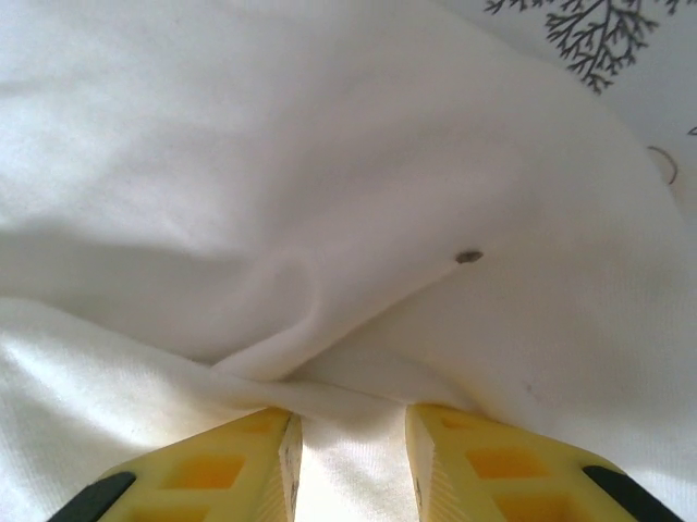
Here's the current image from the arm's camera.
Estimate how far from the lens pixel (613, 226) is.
7.2 cm
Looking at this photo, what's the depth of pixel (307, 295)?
8.7 cm
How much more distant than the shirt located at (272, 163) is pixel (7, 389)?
2.1 cm
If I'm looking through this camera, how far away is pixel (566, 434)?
8.7 cm
